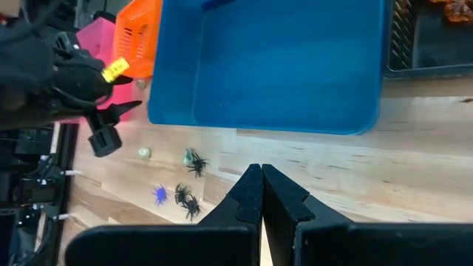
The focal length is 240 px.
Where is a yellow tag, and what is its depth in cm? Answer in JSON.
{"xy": [114, 70], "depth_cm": 33.0}
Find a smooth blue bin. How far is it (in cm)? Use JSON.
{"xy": [268, 63], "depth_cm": 27.8}
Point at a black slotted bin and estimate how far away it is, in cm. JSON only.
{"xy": [429, 43], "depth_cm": 18.4}
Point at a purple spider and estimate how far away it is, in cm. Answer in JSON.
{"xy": [160, 193], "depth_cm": 37.4}
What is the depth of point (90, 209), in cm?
51.4
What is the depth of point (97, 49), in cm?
54.2
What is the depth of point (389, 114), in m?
0.199
